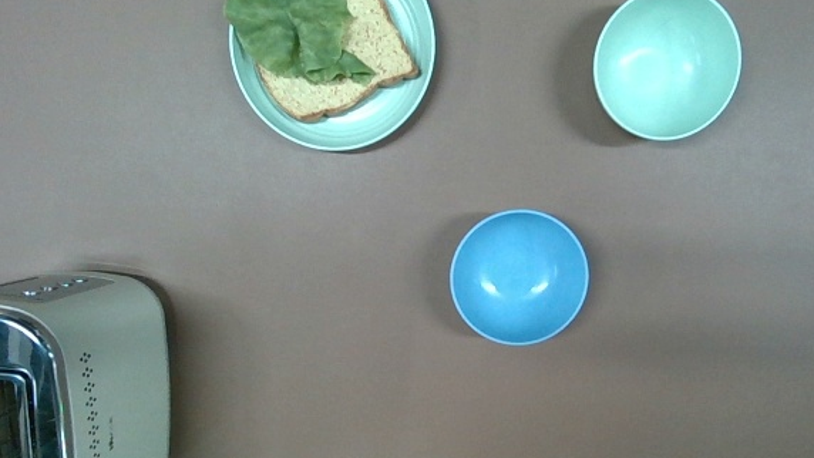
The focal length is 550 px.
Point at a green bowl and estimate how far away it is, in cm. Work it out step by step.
Location: (669, 57)
Edges: (594, 63), (740, 63)
Span in the image = 740 - 594 = 146 px
Real span ≈ 13.4 cm
Distance from the camera = focal length * real span / span in the image = 550 * 13.4 / 146 = 50.5 cm
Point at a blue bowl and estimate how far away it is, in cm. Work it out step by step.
Location: (520, 265)
Edges: (450, 277), (588, 277)
Span in the image = 588 - 450 = 138 px
Real span ≈ 13.6 cm
Distance from the camera = focal length * real span / span in the image = 550 * 13.6 / 138 = 54.2 cm
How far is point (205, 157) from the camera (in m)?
0.574
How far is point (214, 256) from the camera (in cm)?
59.5
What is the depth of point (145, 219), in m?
0.587
